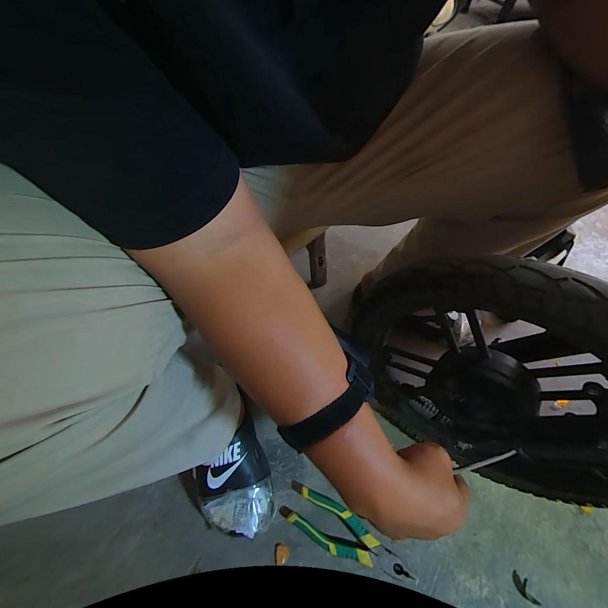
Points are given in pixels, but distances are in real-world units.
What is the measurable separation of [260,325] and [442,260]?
0.750ft

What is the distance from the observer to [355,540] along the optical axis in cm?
47.2

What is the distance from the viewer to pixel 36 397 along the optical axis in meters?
0.137

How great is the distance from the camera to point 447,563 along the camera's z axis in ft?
1.511

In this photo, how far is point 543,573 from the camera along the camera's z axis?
0.453 meters

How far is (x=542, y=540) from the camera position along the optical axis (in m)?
0.477

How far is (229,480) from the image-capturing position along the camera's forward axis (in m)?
0.455

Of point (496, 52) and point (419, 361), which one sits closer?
point (496, 52)

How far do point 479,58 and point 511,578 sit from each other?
2.257 feet

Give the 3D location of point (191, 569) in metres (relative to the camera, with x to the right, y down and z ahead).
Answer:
(-0.170, 0.399, 0.448)

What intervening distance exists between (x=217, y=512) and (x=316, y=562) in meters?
0.171

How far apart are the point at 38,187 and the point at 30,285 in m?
0.069

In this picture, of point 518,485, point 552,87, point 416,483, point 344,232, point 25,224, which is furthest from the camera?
point 344,232

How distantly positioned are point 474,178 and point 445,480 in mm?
302

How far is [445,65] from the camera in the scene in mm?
295

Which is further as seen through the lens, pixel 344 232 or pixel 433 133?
pixel 344 232

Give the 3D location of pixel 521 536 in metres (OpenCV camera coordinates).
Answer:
(0.350, 0.374, 0.480)

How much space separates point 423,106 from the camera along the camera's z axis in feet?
1.000

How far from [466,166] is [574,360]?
0.863ft

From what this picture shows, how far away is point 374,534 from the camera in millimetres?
465

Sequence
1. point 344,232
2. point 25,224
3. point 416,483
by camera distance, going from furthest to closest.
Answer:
point 344,232, point 416,483, point 25,224

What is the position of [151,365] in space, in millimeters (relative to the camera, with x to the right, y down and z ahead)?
(-98, 39, 191)
